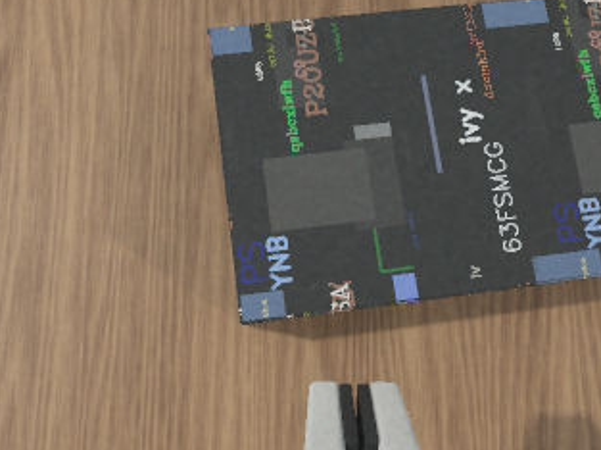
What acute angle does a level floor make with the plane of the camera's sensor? 9°.
